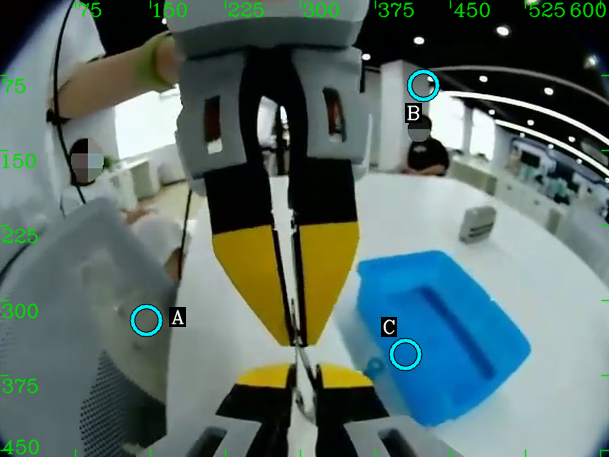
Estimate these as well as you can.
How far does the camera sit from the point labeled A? 7.7 in
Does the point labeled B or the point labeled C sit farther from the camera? the point labeled B
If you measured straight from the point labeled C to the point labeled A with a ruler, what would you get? 10.6 in
